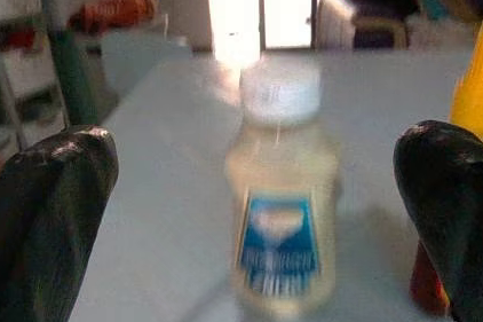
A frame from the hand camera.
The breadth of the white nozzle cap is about four centimetres.
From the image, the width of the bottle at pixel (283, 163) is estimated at six centimetres.
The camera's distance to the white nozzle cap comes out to twenty-two centimetres.
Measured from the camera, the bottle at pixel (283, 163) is twenty-three centimetres away.
